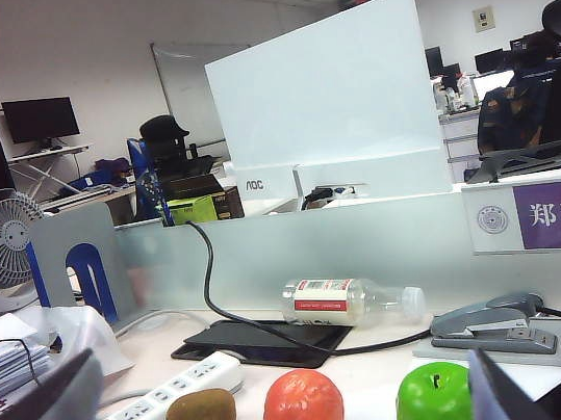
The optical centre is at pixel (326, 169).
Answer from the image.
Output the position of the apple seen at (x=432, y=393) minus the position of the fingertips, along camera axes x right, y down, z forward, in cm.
(9.2, 14.0, 27.9)
